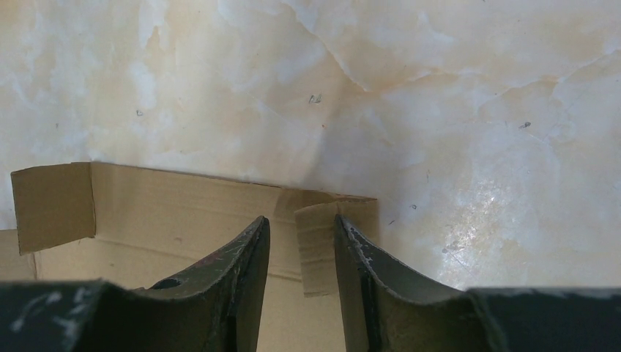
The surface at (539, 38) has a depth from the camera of 4.6 in.
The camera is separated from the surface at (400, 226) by 5.7 in.
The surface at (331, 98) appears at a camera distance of 5.6 in.
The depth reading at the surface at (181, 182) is 6.8 in.
